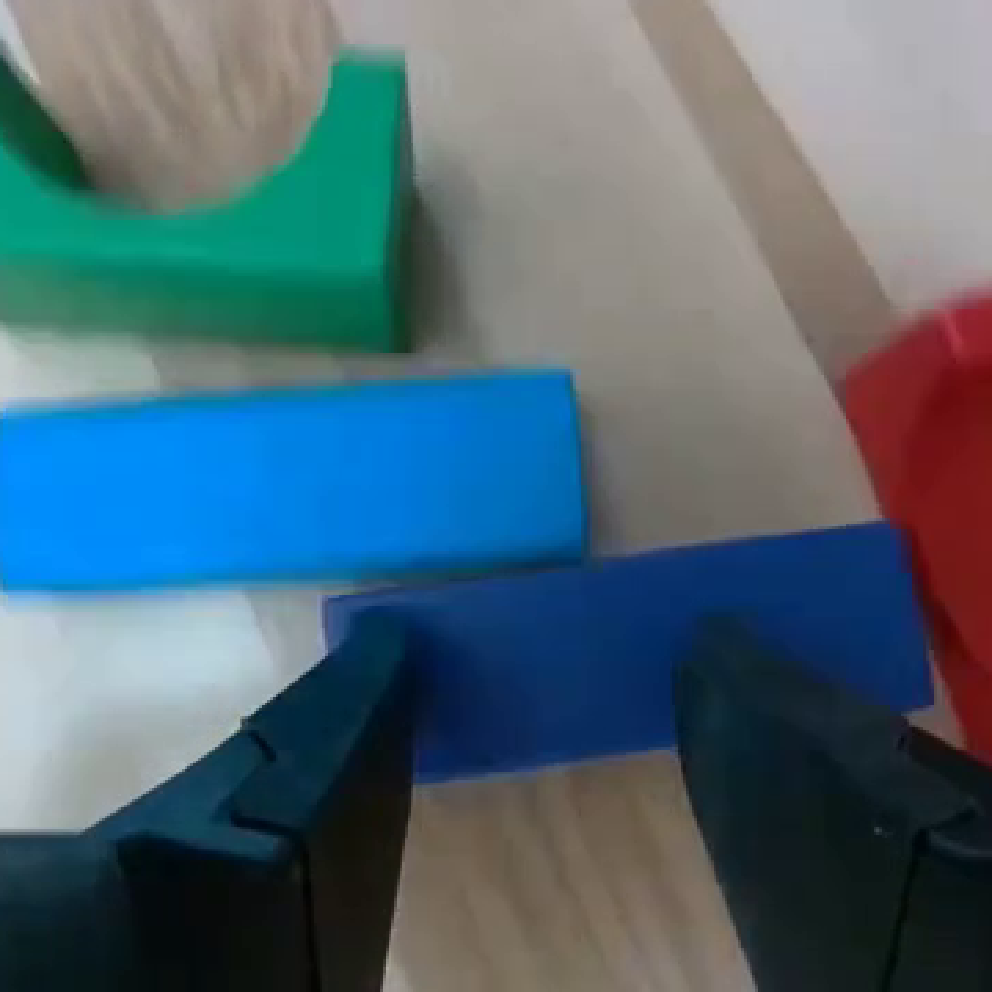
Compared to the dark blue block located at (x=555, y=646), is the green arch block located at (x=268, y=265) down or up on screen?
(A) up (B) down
A
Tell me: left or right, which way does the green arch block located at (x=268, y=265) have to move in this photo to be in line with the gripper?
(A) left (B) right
B
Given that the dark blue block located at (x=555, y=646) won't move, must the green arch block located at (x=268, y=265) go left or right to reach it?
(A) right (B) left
A
